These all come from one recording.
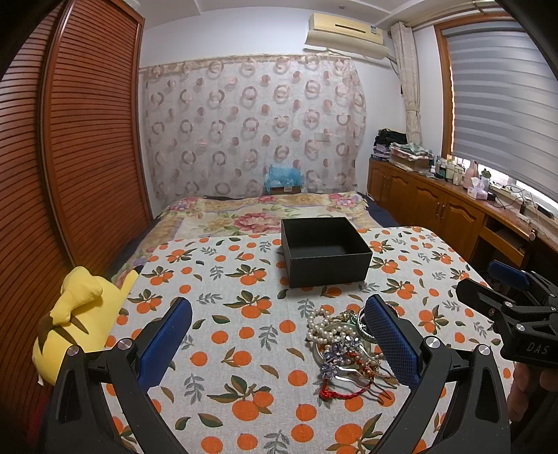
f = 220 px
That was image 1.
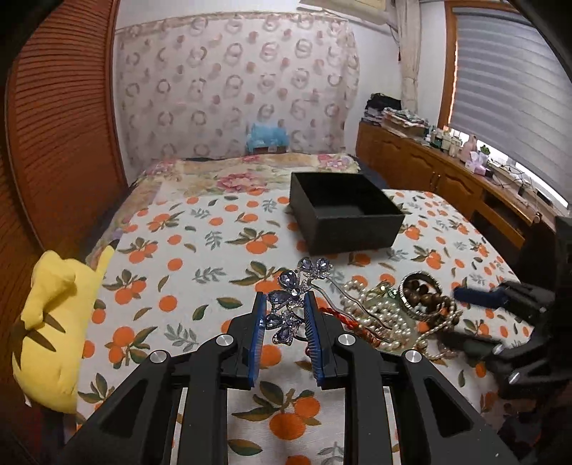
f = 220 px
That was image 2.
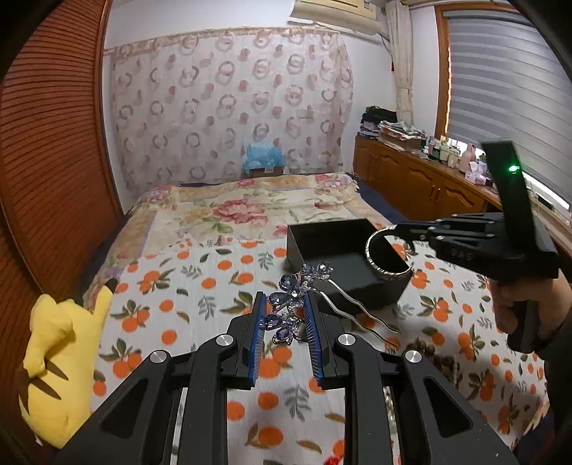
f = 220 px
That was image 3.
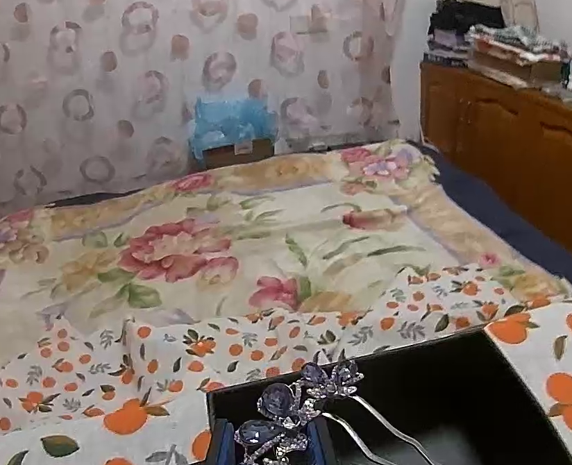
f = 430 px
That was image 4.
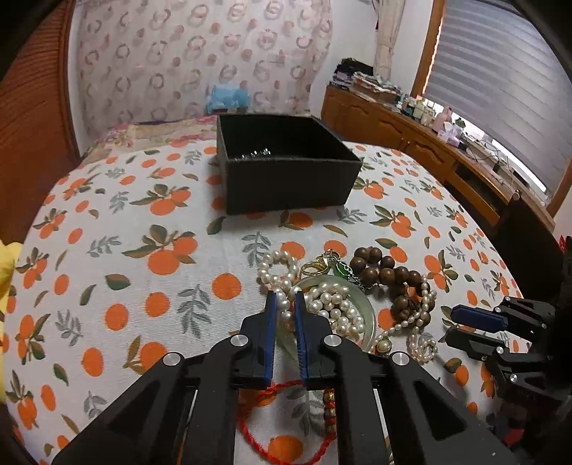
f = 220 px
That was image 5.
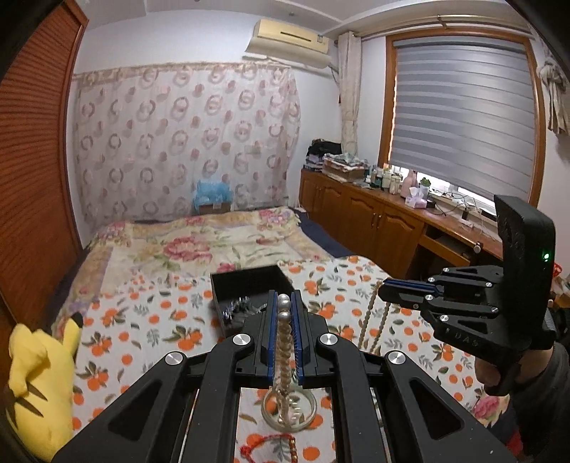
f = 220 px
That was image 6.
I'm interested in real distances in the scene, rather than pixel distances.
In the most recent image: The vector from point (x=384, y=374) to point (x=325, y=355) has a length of 0.024 metres.
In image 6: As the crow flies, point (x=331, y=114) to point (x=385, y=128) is 0.732 metres.
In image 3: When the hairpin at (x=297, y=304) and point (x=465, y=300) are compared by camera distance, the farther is point (x=465, y=300).
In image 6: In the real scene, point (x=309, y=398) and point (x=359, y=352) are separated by 0.236 metres, point to point.
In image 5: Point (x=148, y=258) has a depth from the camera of 0.150 metres.
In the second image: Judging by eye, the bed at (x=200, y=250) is 0.266 metres from the camera.
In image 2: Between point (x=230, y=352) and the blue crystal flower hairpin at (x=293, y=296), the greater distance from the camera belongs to the blue crystal flower hairpin at (x=293, y=296).
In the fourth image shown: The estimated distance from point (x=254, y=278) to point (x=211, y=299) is 0.098 metres.
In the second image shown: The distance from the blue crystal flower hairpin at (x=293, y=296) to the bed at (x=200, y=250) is 0.177 metres.
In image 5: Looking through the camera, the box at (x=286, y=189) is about 0.192 metres away.
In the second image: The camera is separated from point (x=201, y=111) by 1.626 metres.
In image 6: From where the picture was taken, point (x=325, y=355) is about 0.074 metres away.
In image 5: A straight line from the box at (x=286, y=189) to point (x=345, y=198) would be 0.072 metres long.
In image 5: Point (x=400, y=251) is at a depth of 0.205 metres.
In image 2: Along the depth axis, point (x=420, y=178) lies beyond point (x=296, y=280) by 1.276 metres.
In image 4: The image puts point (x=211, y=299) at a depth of 0.767 metres.
